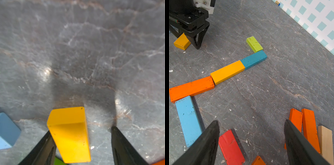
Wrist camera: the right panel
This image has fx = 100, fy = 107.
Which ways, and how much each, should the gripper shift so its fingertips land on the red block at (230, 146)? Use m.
Left 0.042 m; down 0.129 m; forward 0.056 m.

